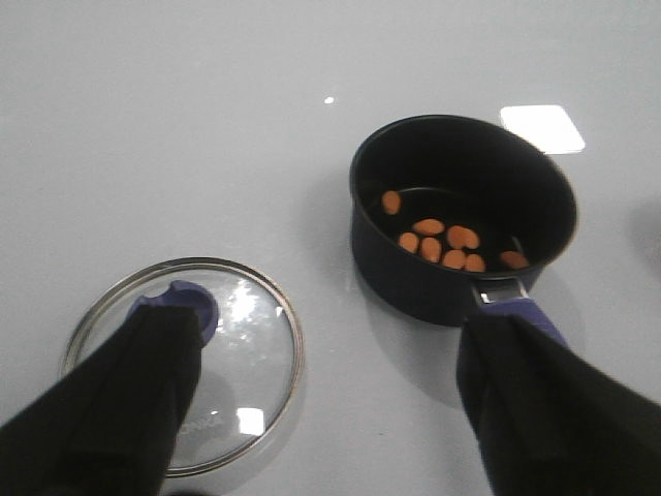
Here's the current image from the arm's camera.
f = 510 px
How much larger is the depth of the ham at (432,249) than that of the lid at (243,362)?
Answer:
Looks like 0.065 metres.
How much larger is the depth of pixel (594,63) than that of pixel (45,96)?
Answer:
Looks like 0.096 metres.
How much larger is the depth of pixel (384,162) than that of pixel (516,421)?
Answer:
Looks like 0.378 metres.
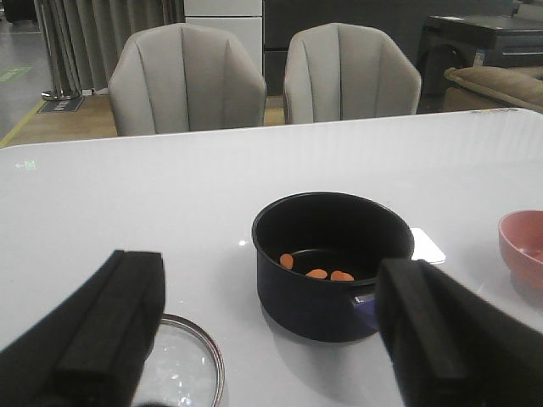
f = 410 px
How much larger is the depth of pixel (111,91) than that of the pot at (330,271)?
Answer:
Looks like 0.729 metres.
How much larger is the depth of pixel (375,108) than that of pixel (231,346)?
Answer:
Looks like 1.051 metres.
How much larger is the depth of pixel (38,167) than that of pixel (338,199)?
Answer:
Looks like 0.270 metres.
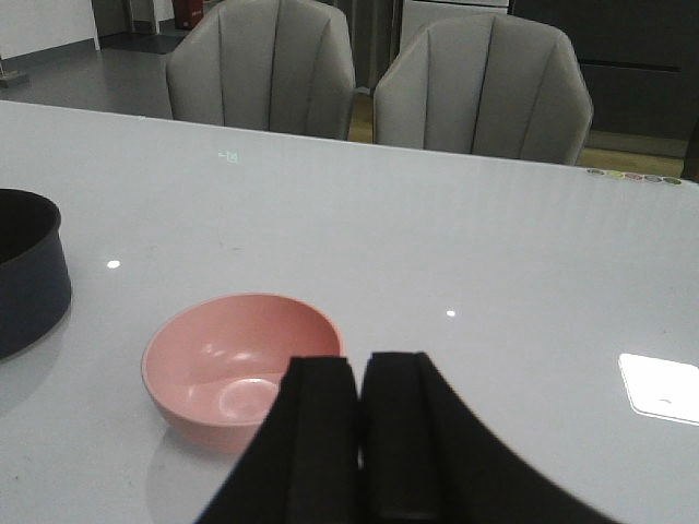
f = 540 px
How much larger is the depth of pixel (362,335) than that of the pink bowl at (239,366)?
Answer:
Looks like 0.066 metres.
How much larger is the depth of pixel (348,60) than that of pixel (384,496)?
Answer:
Looks like 1.202 metres.
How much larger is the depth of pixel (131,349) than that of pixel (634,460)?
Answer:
Looks like 0.071 metres.
